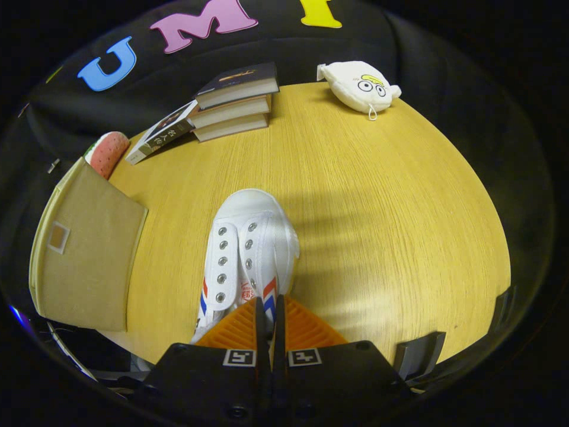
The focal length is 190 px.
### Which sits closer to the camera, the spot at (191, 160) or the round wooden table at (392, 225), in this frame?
round wooden table at (392, 225)

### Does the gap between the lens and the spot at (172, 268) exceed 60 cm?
no

